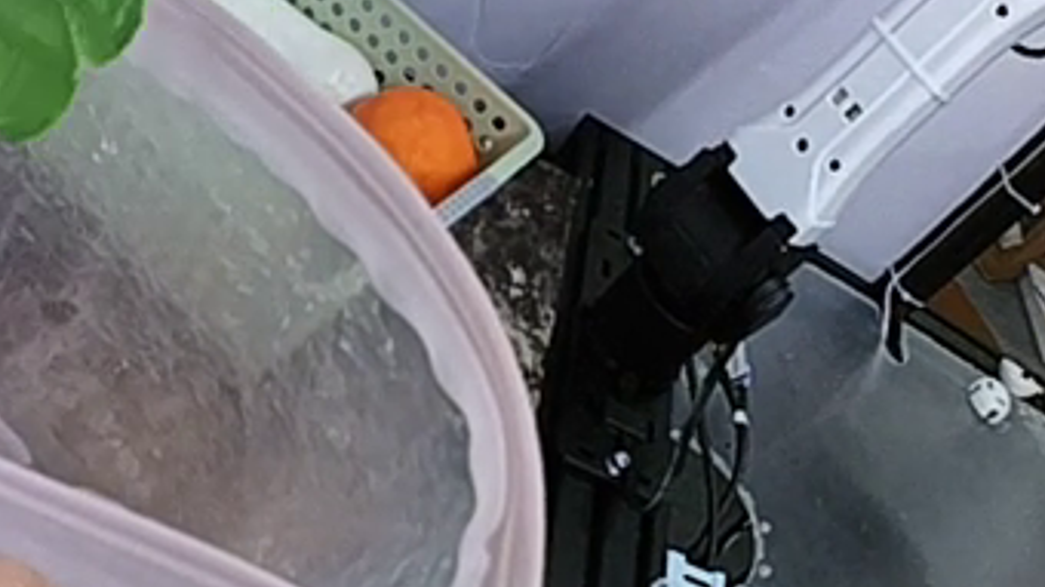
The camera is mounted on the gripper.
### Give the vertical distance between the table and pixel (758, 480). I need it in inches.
0.0 inches

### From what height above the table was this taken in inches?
15.4 inches

